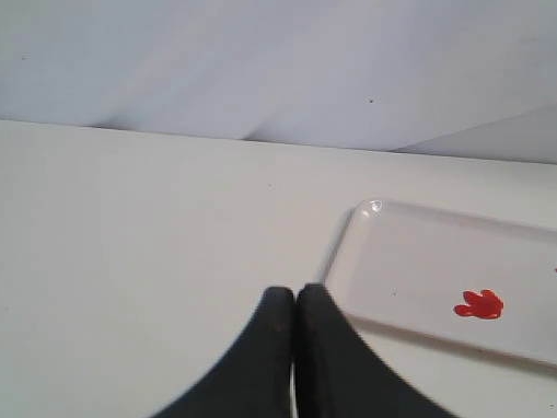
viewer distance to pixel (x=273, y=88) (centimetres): 61.8
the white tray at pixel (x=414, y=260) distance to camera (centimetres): 46.7
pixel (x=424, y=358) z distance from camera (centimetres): 37.1
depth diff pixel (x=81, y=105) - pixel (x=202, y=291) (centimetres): 24.1
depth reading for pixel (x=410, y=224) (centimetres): 51.7
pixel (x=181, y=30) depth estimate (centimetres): 59.2
